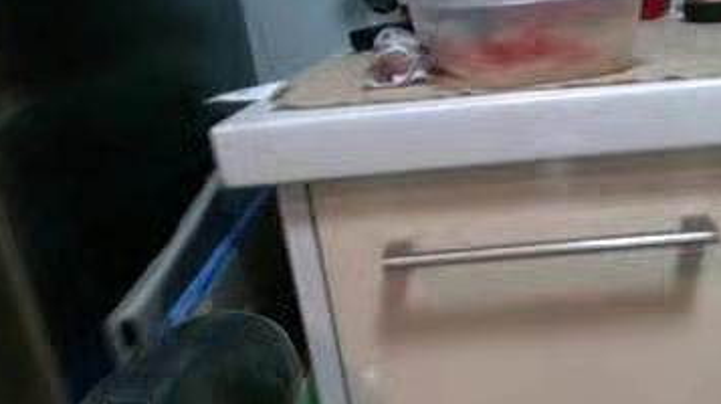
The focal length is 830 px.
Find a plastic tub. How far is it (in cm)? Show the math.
Position in the image: (540, 27)
Endpoints: (423, 40), (638, 17)
Span in the image = sqrt((638 - 423)^2 + (40 - 17)^2) = 216 px
True span: about 13.5 cm
Depth = focal length * true span / span in the image = 830 * 13.5 / 216 = 51.9 cm
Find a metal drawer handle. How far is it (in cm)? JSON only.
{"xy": [697, 235], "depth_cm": 49.6}
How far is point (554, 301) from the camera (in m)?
0.54
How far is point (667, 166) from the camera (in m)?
0.50
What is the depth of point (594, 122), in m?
0.48
